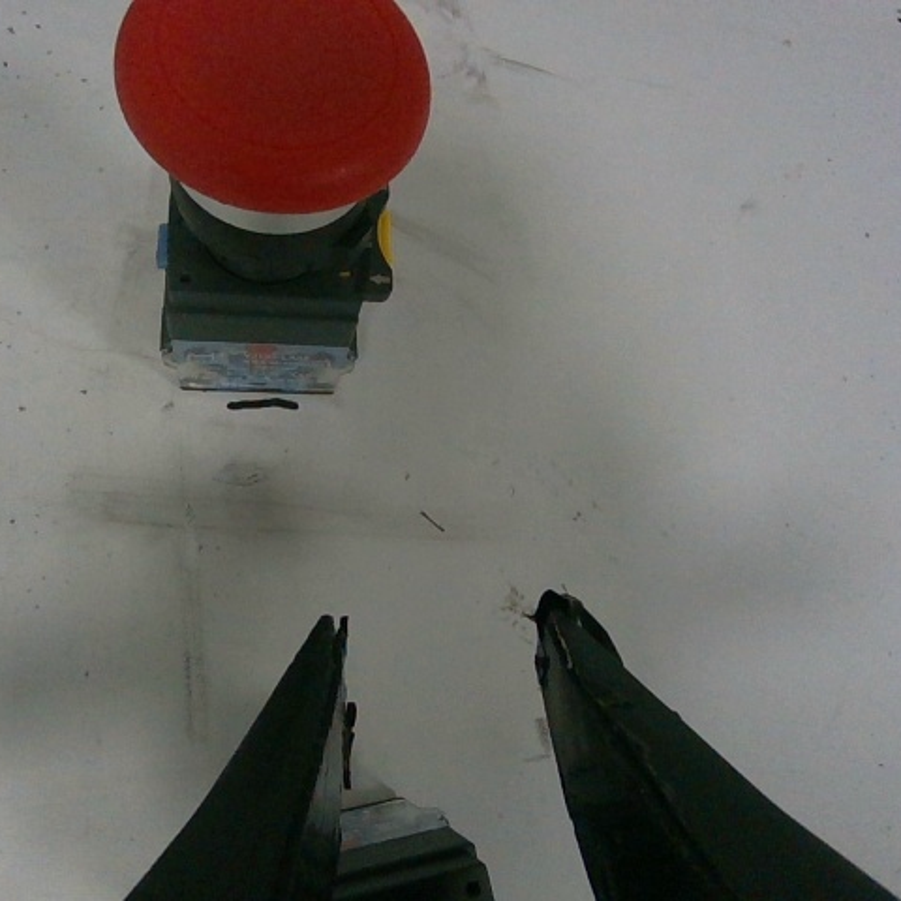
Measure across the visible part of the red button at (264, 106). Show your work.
Real size ≈ 3.7 cm
Edge pixels: (122, 106), (428, 106)
Apparent size = 428 - 122 = 306 px
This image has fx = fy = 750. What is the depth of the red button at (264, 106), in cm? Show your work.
Depth = focal length · real size / apparent size = 750 · 3.7 / 306 = 9.1 cm
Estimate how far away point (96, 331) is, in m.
0.16
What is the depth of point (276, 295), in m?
0.12
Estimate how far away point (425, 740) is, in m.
0.14
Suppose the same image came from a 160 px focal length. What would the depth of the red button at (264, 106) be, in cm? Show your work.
Depth = focal length · real size / apparent size = 160 · 3.7 / 306 = 1.9 cm
